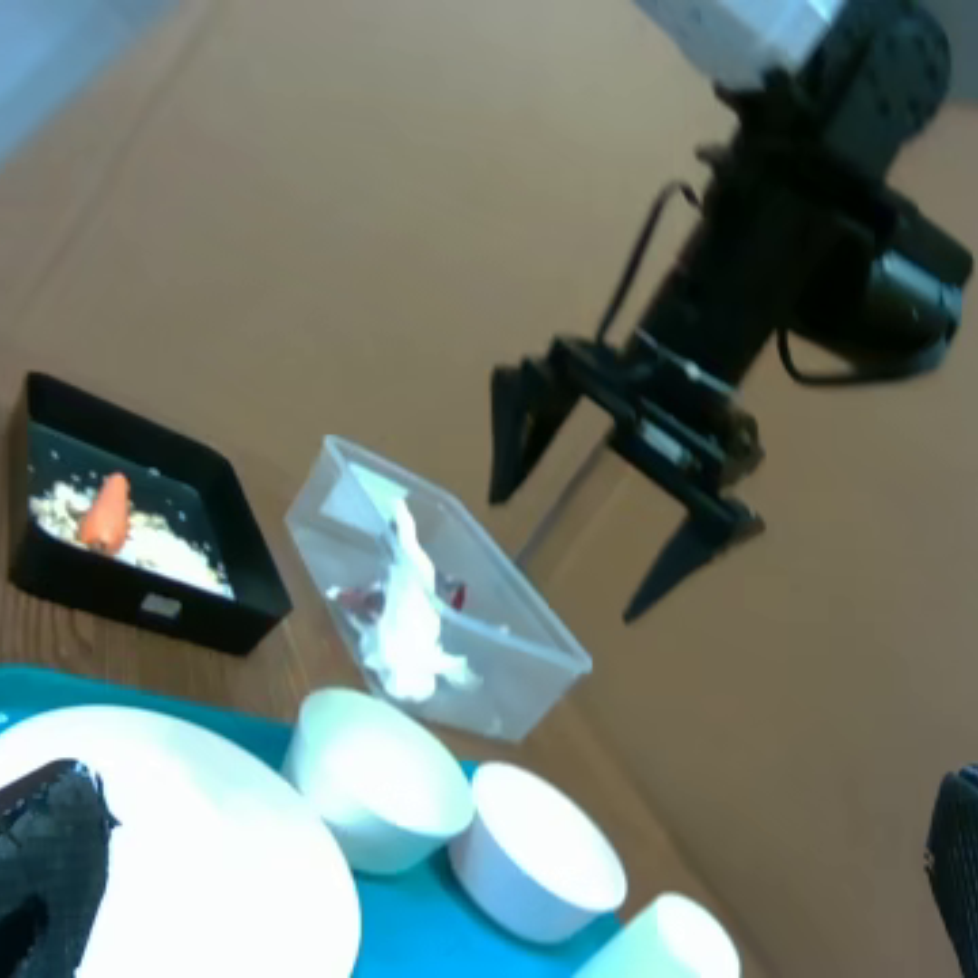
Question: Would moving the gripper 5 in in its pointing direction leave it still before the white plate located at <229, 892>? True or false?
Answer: true

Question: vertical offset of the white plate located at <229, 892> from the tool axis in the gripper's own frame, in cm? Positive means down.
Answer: 27.8

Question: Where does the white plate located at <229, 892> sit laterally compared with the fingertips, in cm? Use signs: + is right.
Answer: -13.9

